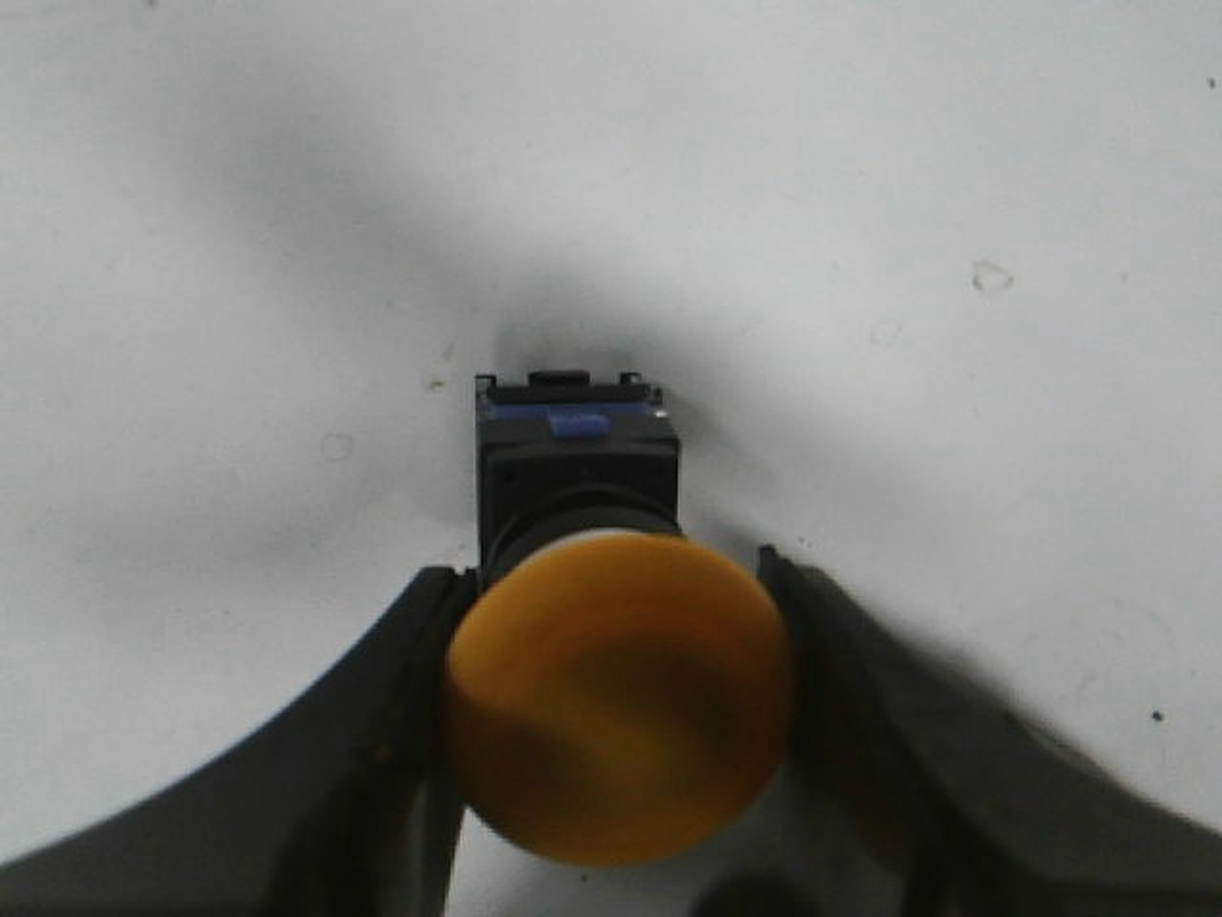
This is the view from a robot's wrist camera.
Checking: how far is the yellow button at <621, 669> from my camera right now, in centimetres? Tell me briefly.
The yellow button at <621, 669> sits 9.4 centimetres from the camera.
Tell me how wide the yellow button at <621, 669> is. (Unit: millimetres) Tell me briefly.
Width-wise, the yellow button at <621, 669> comes in at 37 millimetres.
